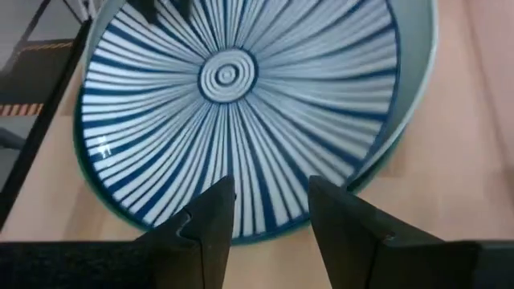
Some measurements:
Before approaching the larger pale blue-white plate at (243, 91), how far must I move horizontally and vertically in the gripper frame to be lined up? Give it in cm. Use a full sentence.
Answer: Aligning the claw with the larger pale blue-white plate at (243, 91) in the gripper's own frame takes 1.8 centimetres to the left and 2.7 centimetres up.
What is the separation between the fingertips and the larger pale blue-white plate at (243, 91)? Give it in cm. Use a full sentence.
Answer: Measured at the fingertips, my distance to the larger pale blue-white plate is 8.3 centimetres.
